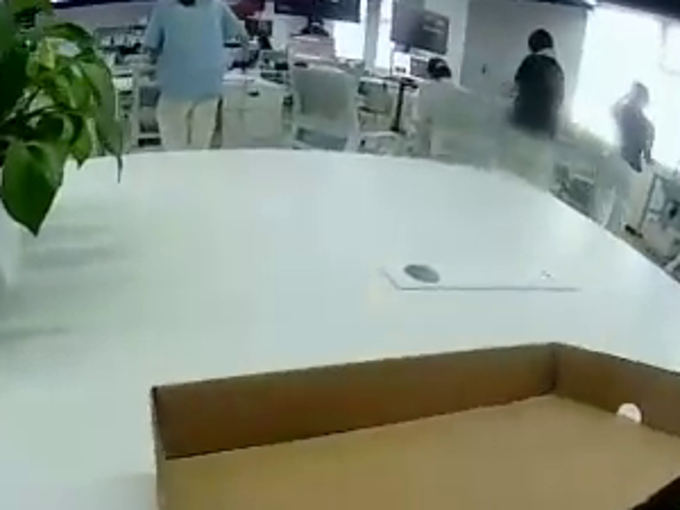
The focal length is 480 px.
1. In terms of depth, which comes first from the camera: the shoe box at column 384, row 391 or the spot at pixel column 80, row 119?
shoe box at column 384, row 391
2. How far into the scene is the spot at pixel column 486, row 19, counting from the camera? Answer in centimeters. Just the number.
531.8
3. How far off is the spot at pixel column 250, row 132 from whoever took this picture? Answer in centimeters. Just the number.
290.0
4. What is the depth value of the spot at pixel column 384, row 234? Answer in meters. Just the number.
0.630
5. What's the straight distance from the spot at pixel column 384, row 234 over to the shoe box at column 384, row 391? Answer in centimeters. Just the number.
37.2
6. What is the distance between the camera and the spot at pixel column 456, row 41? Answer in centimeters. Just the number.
554.1
